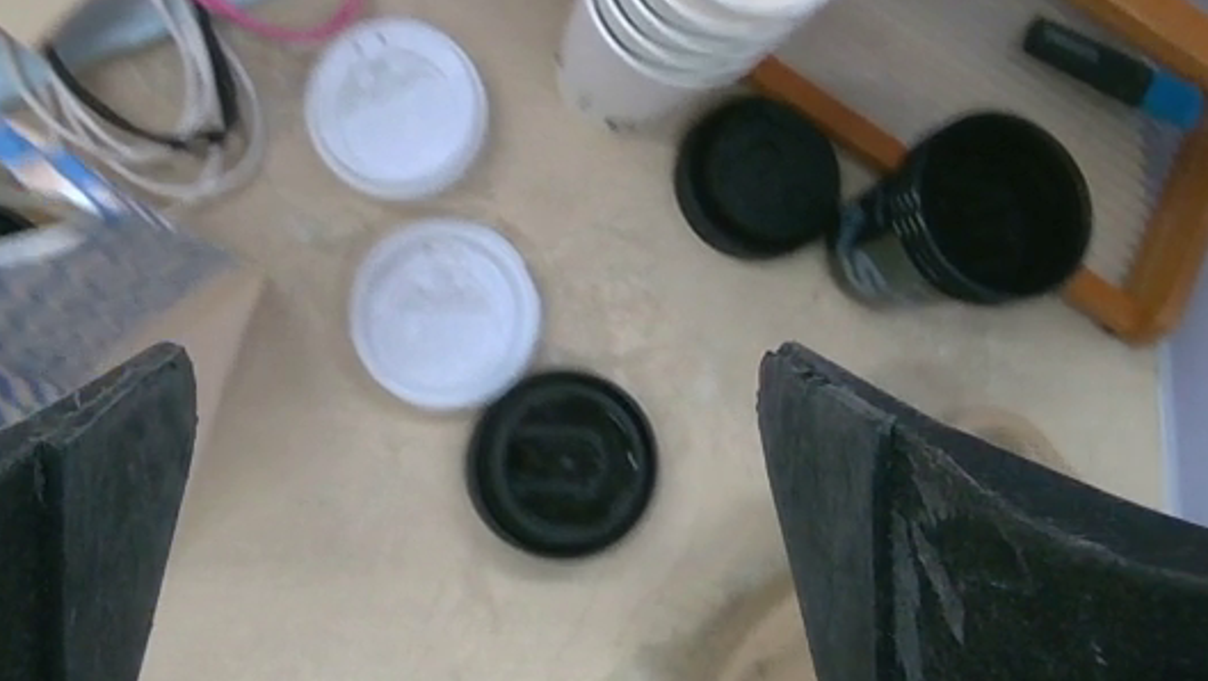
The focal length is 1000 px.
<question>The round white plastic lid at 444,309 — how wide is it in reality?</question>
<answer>Approx. 3.6 inches.</answer>
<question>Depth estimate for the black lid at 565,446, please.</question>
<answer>Approx. 17.9 inches.</answer>
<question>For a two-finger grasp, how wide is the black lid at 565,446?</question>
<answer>Approx. 3.4 inches.</answer>
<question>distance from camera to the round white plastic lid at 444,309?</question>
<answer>Approx. 19.3 inches.</answer>
